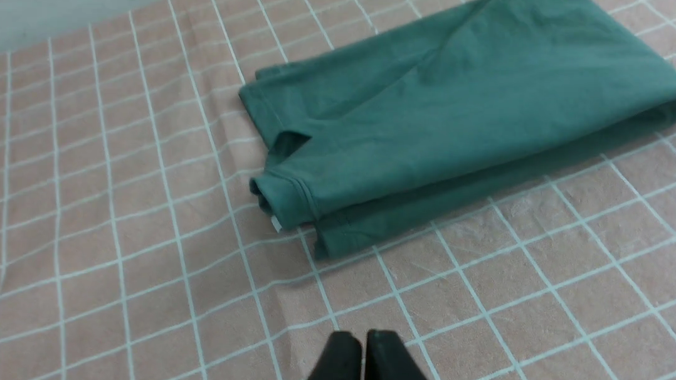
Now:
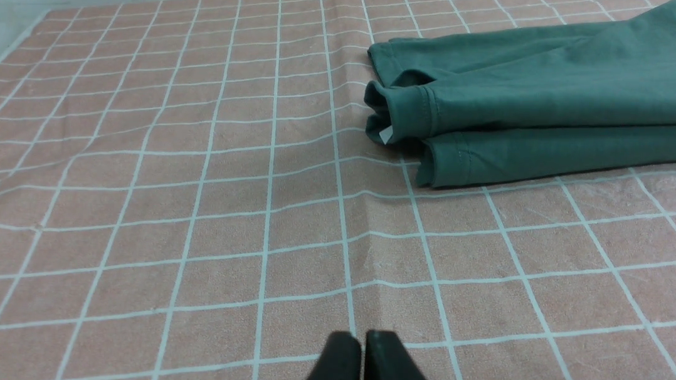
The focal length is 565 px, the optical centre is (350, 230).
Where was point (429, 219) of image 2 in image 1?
[334, 295]
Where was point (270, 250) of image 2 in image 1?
[207, 364]
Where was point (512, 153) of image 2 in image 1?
[389, 220]
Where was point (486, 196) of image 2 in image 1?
[377, 256]
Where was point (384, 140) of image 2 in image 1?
[277, 228]
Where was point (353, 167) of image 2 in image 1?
[258, 254]
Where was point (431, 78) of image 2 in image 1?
[306, 136]
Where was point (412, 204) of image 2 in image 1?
[317, 281]
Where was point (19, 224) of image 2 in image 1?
out of view
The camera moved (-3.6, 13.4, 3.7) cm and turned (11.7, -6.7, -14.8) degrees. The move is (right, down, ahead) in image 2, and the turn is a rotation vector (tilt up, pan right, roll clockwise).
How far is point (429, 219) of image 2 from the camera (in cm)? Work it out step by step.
Match in image 1: (334, 295)
Lens distortion: small
With the camera's turn undone = (334, 295) rotated by (-11.7, 6.7, 14.8) degrees = (368, 418)
Parallax in y = 418 - 219 = 199 px
Pixels from centre = 418 - 230 = 188 px
Depth = (focal length × move down - pixels from centre × move ahead) / parallax = (565 × 13.4 - 188 × 3.7) / 199 = (7571 - 695.6) / 199 = 6875.4 / 199 = 34.5 cm
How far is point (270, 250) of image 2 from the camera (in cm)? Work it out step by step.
Match in image 1: (207, 364)
Lens distortion: small
With the camera's turn undone = (207, 364) rotated by (-11.7, 6.7, 14.8) degrees = (223, 452)
Parallax in y = 452 - 250 = 202 px
Pixels from centre = 452 - 230 = 222 px
Depth = (focal length × move down - pixels from centre × move ahead) / parallax = (565 × 13.4 - 222 × 3.7) / 202 = (7571 - 821.4) / 202 = 6749.6 / 202 = 33.4 cm
